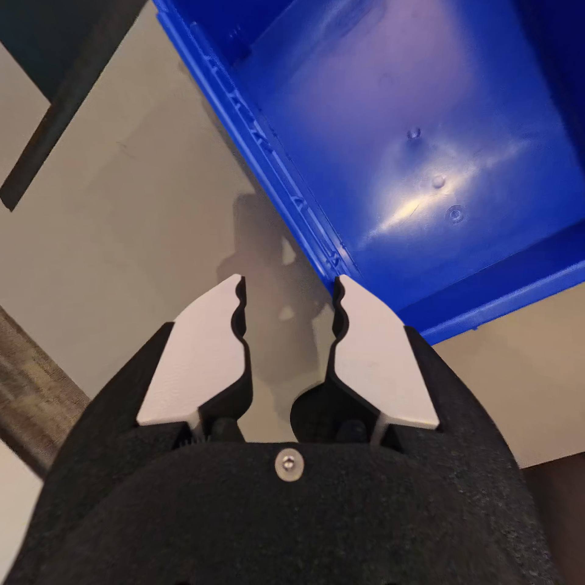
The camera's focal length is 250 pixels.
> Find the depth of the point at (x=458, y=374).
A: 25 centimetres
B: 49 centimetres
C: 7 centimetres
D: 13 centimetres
A
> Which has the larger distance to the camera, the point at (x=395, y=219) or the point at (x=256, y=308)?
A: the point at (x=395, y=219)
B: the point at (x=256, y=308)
B
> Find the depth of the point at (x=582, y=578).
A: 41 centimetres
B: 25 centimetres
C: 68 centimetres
B
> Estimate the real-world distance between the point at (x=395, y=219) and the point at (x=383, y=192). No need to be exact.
3 centimetres
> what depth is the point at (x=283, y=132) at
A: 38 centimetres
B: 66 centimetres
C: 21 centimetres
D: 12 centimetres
C
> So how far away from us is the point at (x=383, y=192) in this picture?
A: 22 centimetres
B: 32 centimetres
A
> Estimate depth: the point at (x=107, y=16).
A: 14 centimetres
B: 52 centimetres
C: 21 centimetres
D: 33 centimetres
C
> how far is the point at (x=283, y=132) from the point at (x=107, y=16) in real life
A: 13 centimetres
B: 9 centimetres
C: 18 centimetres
C
